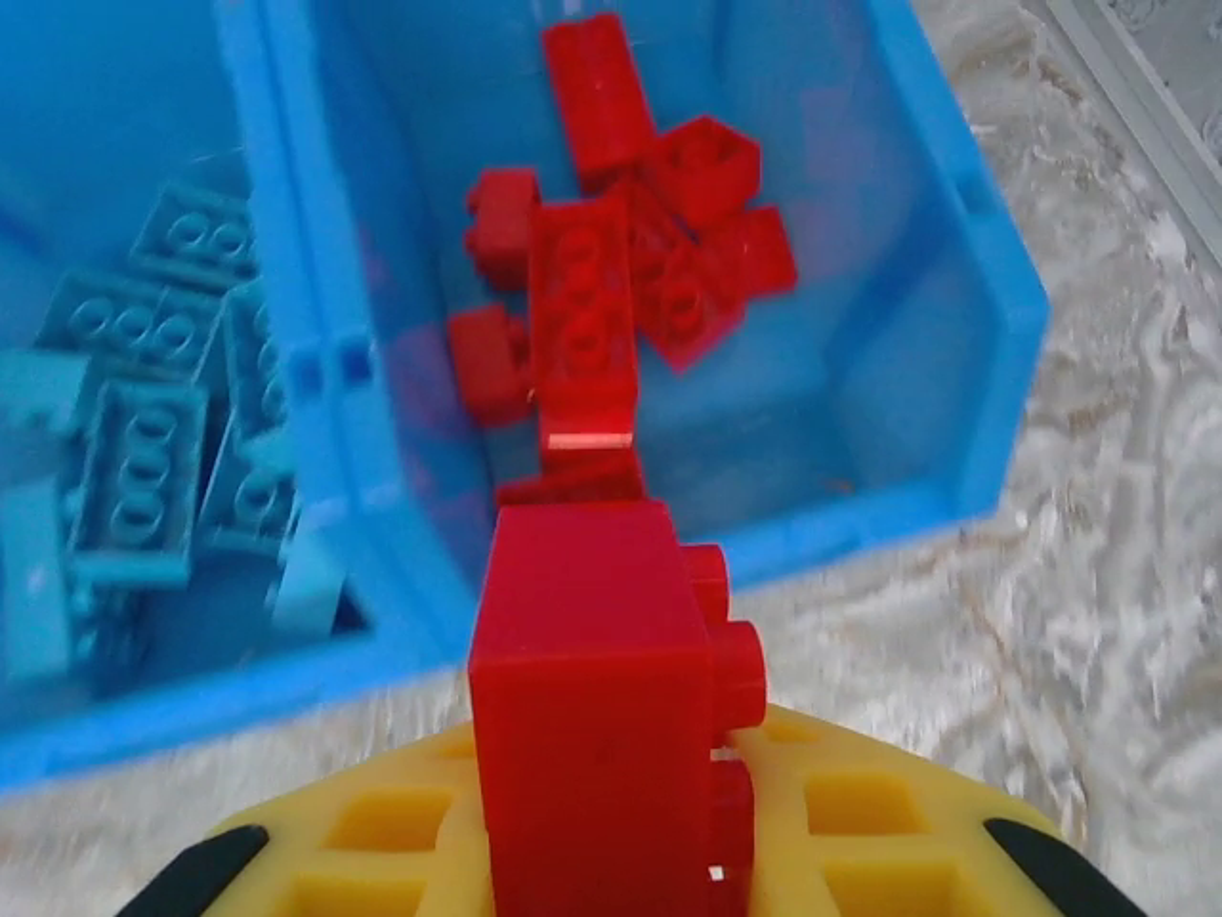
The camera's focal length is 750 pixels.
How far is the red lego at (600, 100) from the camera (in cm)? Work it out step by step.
Physical size ≈ 3.1 cm
Opposite edges: (561, 113), (639, 89)
Size in pixels = √((639 − 561)² + (113 − 89)²) = 82 px
Depth = focal length × physical size ÷ size in pixels = 750 × 3.1 ÷ 82 = 28.4 cm
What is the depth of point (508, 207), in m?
0.257
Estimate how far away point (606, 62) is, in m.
0.282
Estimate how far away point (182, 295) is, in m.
0.263
